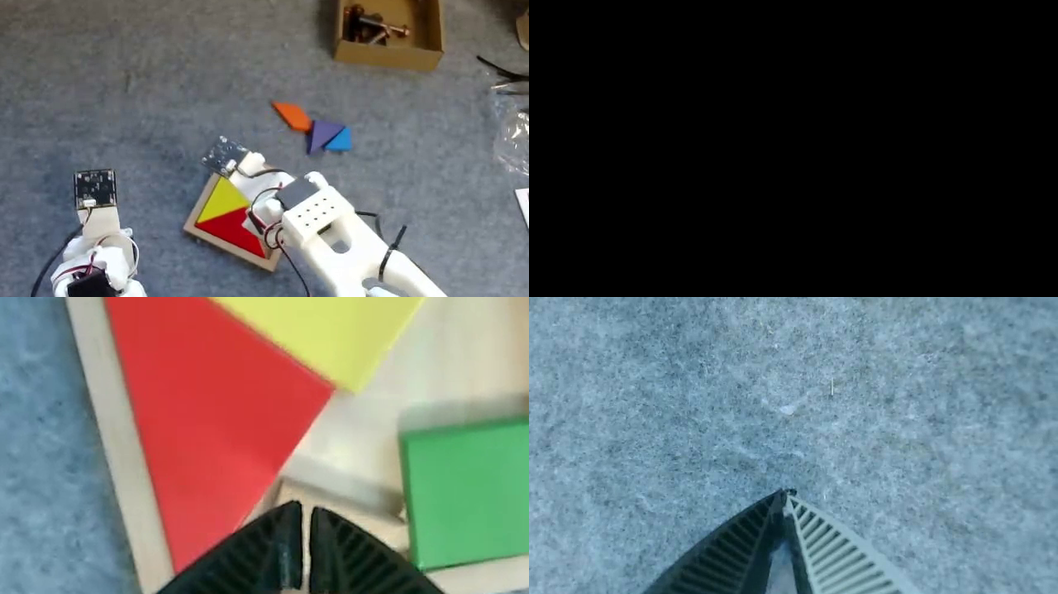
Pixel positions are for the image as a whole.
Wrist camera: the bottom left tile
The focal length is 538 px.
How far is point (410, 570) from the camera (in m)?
0.10
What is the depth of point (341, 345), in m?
0.13
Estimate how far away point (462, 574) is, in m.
0.14
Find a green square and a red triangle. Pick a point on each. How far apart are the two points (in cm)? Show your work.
Green square: at (474, 490), depth ~ 13.8 cm
Red triangle: at (206, 424), depth ~ 13.1 cm
Offset across the image ~ 6.9 cm
Depth offset = 13.8 - 13.1 = 0.7 cm
Total distance = sqrt(offset across the image**2 + depth offset**2) = sqrt(6.9**2 + 0.7**2) = 6.9 cm
